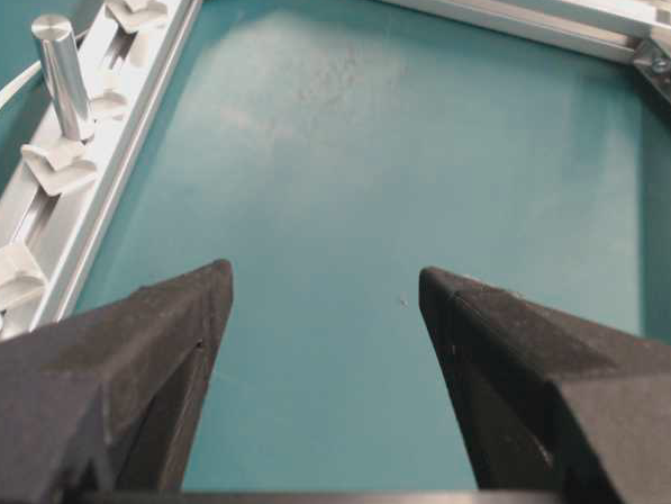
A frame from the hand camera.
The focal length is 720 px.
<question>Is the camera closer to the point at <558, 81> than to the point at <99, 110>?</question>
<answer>no</answer>
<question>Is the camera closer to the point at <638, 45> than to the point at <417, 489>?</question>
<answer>no</answer>
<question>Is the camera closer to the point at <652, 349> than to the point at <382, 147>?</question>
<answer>yes</answer>
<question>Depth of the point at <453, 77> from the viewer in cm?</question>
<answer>34.1 centimeters</answer>
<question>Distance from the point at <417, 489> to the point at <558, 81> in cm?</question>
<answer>21.0 centimeters</answer>
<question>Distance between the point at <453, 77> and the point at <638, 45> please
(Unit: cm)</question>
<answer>9.2 centimeters</answer>
